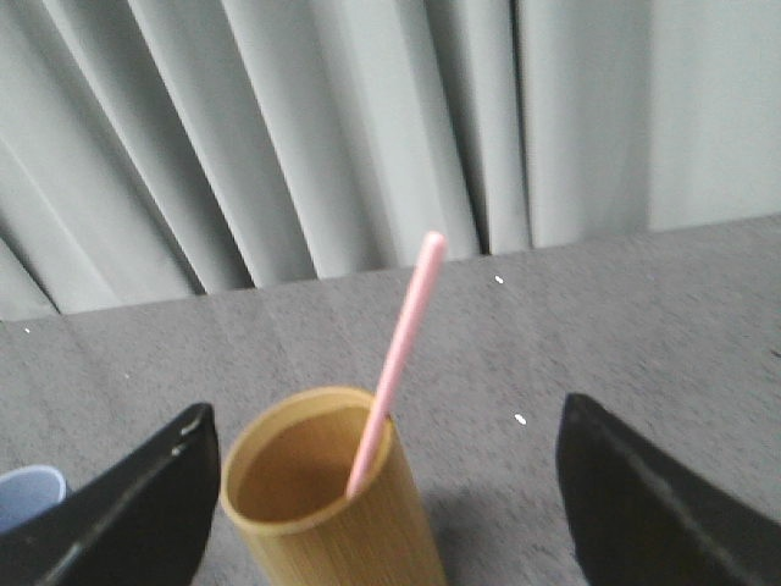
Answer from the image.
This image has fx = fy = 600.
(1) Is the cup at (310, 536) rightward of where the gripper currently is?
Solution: no
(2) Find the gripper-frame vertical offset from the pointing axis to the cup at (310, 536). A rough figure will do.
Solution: down: 4in
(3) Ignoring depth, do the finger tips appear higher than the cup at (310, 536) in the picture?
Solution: yes
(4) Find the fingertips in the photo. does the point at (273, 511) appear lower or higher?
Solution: lower
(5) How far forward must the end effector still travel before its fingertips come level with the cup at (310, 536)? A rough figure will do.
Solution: 4in
